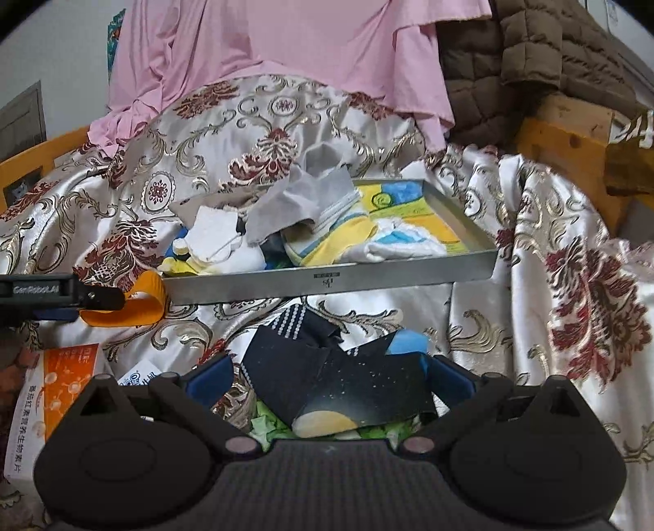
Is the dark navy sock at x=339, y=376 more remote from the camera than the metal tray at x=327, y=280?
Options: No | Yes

No

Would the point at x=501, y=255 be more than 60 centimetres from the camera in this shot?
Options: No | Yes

No

